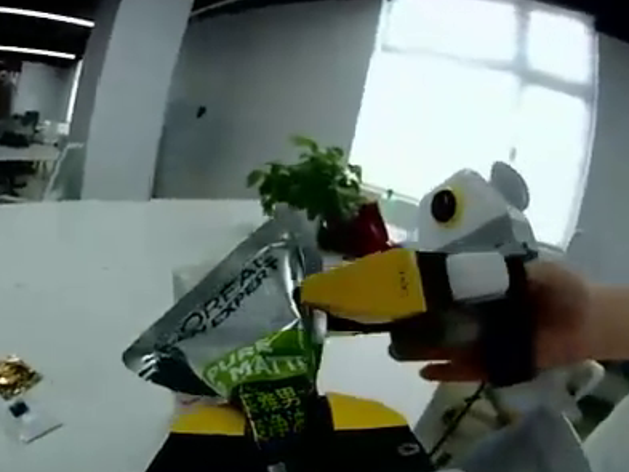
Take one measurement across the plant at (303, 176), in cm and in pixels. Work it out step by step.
Physical span ~ 36.1 cm
Edge pixels: (255, 170), (361, 185)
Span in the image = sqrt((361 - 255)**2 + (185 - 170)**2) = 107 px
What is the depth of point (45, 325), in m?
0.401
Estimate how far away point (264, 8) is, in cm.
284.2
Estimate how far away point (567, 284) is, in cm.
15.6
